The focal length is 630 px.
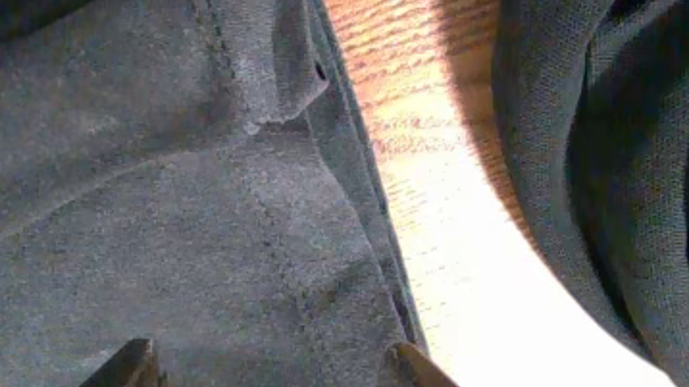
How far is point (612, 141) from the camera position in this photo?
148mm

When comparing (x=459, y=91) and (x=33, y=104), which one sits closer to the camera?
(x=33, y=104)

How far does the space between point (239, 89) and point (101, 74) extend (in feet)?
0.10

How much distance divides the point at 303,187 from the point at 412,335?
53mm

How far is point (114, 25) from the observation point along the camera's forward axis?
12.9cm

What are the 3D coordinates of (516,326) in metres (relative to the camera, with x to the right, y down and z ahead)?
(0.046, 0.036, 0.180)

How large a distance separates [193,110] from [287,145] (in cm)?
2.5

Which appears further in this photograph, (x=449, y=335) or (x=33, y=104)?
(x=449, y=335)

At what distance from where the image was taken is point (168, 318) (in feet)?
0.54

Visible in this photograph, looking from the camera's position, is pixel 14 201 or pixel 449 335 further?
pixel 449 335

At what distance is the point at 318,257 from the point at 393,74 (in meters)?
0.05

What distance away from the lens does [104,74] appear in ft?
0.43

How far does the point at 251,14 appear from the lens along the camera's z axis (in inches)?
5.01

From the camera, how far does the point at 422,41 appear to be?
0.15 metres

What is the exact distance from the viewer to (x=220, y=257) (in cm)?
15.8

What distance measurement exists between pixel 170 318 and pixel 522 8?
0.375 ft

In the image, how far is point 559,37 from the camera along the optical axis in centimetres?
13.3

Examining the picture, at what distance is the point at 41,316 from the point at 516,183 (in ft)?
0.41

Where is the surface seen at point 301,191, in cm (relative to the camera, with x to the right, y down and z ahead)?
(-1.1, -0.1, 15.4)

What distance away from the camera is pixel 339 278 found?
0.538ft

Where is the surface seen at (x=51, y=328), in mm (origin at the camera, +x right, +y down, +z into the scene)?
(-78, 36, 161)

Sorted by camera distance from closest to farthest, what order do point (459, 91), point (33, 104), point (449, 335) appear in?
1. point (33, 104)
2. point (459, 91)
3. point (449, 335)

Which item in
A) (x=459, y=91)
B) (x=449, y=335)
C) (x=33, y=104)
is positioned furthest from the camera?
(x=449, y=335)
